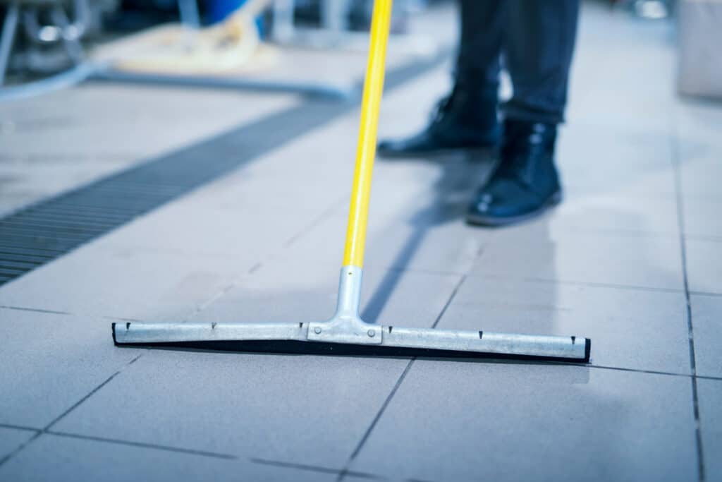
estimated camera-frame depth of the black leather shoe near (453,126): 2.63 meters.
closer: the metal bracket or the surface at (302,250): The metal bracket.
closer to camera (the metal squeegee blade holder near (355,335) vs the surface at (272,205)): The metal squeegee blade holder near (355,335).
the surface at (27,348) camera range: 1.65 meters.
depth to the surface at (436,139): 2.64 meters.
